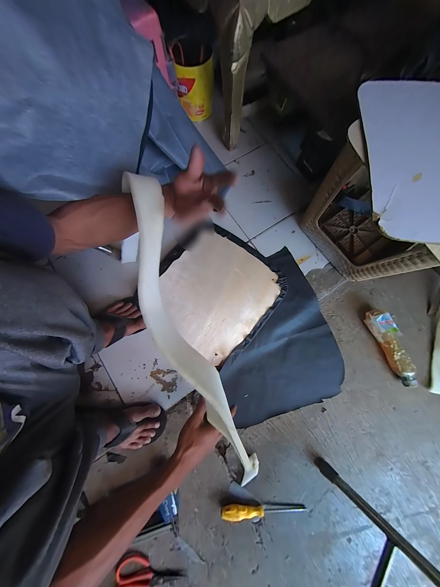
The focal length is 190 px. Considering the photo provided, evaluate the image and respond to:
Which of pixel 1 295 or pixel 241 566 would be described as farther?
pixel 241 566

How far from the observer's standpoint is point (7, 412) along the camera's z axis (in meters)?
0.227

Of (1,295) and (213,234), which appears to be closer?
(1,295)

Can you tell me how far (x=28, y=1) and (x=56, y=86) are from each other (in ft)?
0.200

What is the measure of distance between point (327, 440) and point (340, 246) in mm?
597

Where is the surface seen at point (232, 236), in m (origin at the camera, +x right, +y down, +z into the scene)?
(0.041, -0.190, 0.618)

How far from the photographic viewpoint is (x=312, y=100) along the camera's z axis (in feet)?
1.800

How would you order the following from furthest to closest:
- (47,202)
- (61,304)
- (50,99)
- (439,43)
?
(439,43), (47,202), (50,99), (61,304)

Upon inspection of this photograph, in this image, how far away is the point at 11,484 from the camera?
195mm

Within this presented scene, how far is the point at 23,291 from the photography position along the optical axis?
18.0cm

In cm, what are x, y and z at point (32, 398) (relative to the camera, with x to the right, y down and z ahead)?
(-30.6, 17.1, 30.5)

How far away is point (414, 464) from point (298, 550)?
381 mm

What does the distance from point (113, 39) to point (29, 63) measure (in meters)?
0.138

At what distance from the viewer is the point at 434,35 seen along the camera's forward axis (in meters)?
0.404

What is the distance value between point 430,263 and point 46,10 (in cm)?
69.2

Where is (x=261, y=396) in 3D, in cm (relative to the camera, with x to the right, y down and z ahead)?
(12.1, 29.9, 55.0)

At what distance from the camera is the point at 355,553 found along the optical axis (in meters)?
0.475

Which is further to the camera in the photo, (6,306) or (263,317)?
(263,317)

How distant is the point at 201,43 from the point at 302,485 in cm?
134.0

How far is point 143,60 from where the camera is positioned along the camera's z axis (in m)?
0.302

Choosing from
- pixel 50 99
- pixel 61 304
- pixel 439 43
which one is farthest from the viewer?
pixel 439 43

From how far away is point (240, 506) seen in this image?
48.2 centimetres

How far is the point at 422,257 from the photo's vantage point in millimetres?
383
